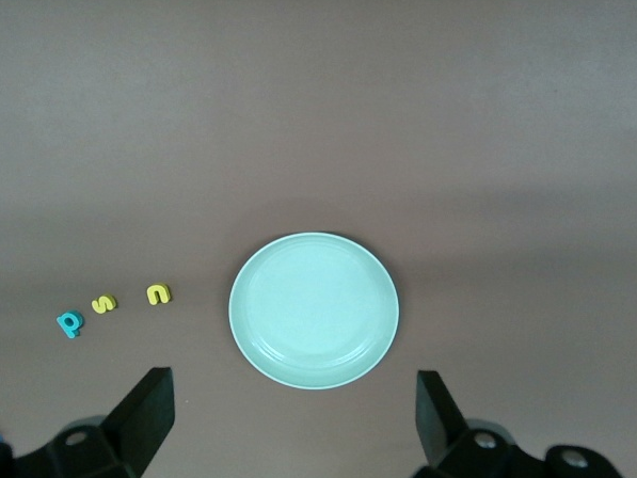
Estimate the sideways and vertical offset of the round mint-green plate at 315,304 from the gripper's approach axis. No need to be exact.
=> You'd move 1 mm to the right and 71 mm down.
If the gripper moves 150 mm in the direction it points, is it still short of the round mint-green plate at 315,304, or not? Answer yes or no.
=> Yes.
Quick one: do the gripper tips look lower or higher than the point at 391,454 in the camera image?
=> In the camera image, the gripper tips appear higher than the point at 391,454.
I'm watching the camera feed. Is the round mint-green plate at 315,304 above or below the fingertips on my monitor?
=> The round mint-green plate at 315,304 appears above the fingertips in the picture.
